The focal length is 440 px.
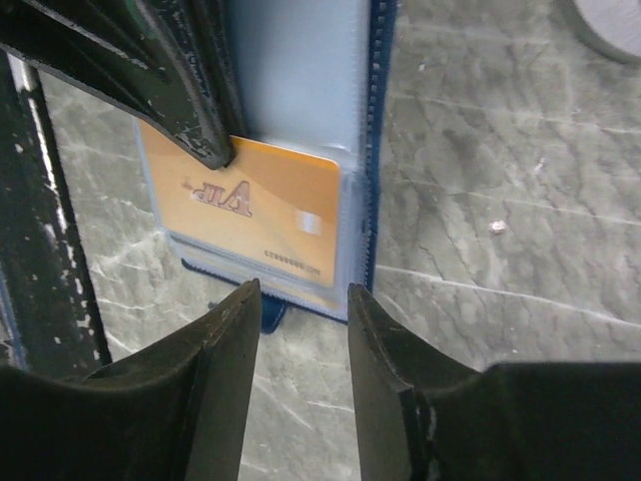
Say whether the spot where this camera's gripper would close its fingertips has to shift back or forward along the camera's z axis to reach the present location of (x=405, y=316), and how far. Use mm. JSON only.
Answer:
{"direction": "forward", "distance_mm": 54}

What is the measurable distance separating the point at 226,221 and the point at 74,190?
0.129 m

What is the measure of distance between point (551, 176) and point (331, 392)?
143 mm

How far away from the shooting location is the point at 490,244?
188 mm

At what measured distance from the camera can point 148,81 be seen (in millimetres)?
133

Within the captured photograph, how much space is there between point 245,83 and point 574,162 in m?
0.132

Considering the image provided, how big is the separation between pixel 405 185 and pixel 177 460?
0.153 m

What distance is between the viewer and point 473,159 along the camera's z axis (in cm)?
18.5

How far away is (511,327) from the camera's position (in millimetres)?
191

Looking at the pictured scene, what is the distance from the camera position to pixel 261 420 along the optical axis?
9.24 inches

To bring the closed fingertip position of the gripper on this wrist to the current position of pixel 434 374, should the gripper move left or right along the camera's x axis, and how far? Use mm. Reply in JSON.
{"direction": "right", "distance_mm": 25}

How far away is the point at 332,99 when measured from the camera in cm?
12.8

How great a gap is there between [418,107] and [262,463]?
0.660 ft

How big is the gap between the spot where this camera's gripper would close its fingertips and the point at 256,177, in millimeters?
44

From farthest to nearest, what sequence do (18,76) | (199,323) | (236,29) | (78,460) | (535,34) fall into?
(18,76), (535,34), (236,29), (199,323), (78,460)

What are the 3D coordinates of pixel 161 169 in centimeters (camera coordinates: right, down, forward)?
(-6.5, -2.9, 17.7)

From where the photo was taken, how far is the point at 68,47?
132 millimetres

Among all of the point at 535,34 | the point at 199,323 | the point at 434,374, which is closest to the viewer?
the point at 434,374

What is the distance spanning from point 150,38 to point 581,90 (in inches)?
6.22

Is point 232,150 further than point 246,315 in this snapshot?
Yes

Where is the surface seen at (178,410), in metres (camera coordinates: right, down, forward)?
(-0.021, 0.026, 0.066)

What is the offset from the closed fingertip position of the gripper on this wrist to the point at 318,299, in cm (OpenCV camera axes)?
(0.6, 0.6, 2.8)

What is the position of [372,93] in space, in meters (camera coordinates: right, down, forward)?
(0.015, -0.042, 0.124)

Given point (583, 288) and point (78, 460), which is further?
point (583, 288)

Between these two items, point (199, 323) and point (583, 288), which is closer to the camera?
point (199, 323)

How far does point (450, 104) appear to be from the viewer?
7.25 inches

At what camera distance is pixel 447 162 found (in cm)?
18.8
